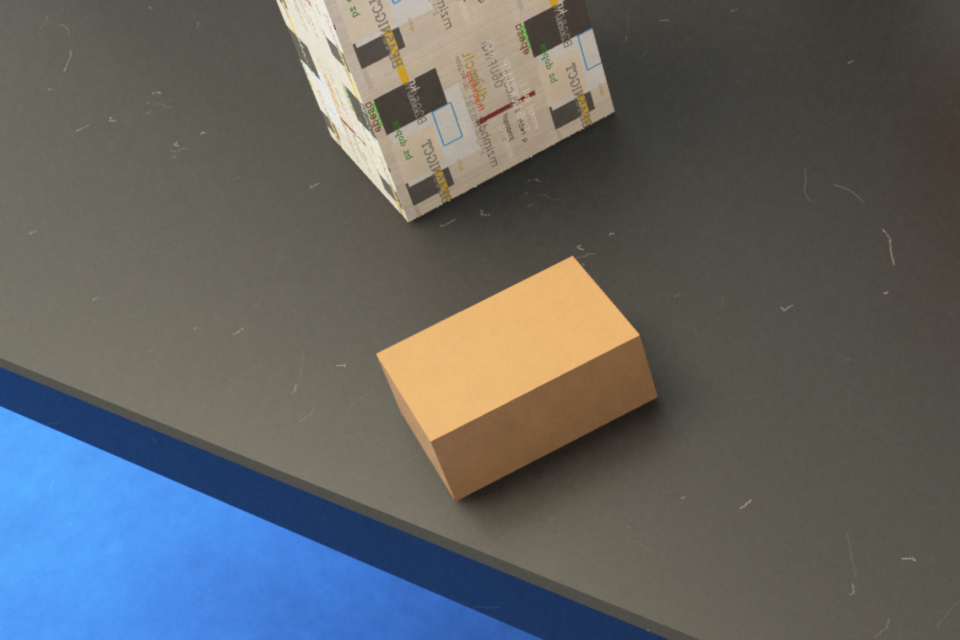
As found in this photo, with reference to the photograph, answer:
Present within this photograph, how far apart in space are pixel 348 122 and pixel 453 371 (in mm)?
134

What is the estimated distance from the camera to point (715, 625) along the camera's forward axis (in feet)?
1.338

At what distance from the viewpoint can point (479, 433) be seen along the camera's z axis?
0.452 m

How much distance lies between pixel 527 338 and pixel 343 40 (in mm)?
114

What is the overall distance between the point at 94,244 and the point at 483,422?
0.688 ft

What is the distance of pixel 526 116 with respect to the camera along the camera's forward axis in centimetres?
55.9

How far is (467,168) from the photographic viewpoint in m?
0.559

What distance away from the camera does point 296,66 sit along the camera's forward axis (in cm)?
65.4

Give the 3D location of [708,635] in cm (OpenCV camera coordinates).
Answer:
(5.4, 7.4, 40.6)

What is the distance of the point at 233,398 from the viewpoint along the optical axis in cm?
51.9

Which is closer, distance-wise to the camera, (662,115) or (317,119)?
(662,115)

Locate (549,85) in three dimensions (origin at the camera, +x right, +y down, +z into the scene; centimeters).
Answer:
(2.2, -7.6, 55.7)

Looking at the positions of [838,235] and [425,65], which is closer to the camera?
[838,235]

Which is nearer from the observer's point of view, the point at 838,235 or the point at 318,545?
the point at 838,235

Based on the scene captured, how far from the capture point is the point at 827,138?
534mm

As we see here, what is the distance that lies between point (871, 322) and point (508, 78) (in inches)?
5.82

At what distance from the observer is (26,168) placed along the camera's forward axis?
2.141ft
